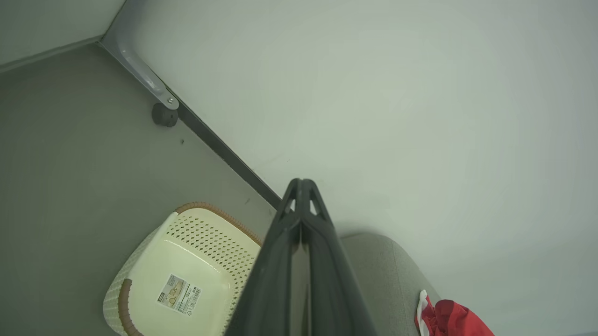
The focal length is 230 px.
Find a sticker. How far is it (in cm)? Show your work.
Position in the image: (179, 295)
Endpoints: (163, 288), (196, 302)
Span in the image = √((196 - 163)² + (302 - 288)²) = 36 px
True span ≈ 7.9 cm
Distance = focal length · true span / span in the image = 230 · 7.9 / 36 = 50.5 cm
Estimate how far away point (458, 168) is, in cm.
62.5
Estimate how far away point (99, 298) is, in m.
0.362
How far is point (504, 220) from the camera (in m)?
0.713
